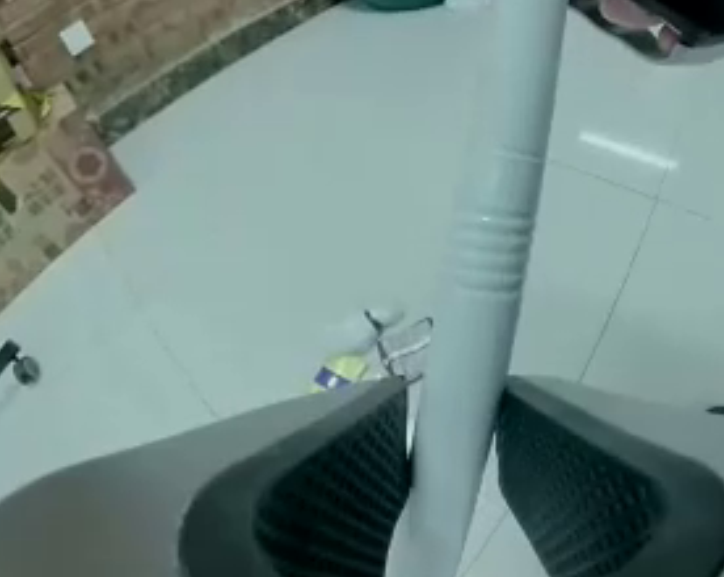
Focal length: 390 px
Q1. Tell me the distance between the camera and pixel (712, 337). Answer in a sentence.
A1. Along the camera's viewing axis, pixel (712, 337) is 505 millimetres out.

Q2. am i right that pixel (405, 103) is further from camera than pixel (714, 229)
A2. yep

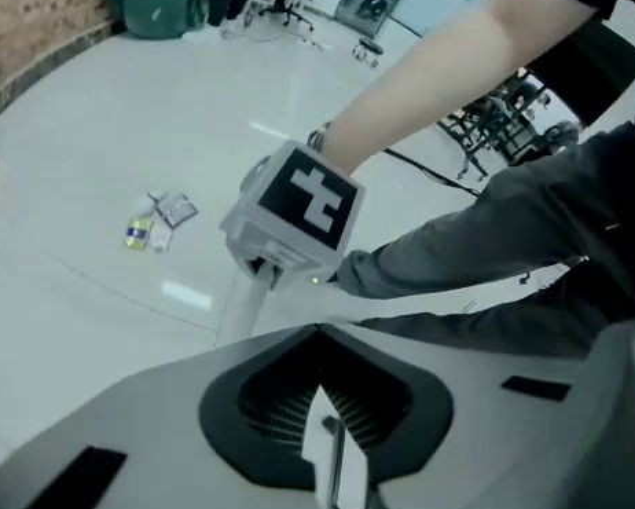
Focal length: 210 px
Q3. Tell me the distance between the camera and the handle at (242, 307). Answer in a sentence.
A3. Along the camera's viewing axis, the handle at (242, 307) is 569 millimetres out.

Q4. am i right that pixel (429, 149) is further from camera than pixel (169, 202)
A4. yep

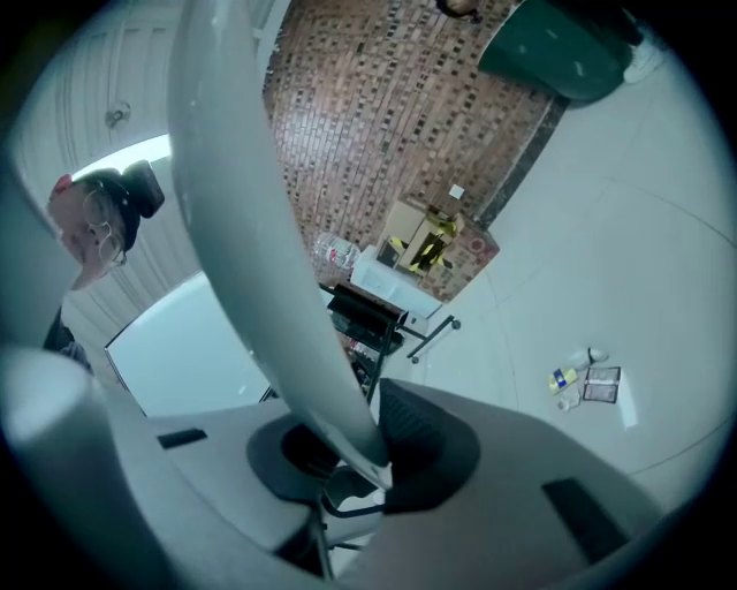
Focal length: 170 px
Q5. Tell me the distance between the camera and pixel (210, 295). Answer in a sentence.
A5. Along the camera's viewing axis, pixel (210, 295) is 842 millimetres out.

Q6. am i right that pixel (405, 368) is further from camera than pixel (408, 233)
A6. yep

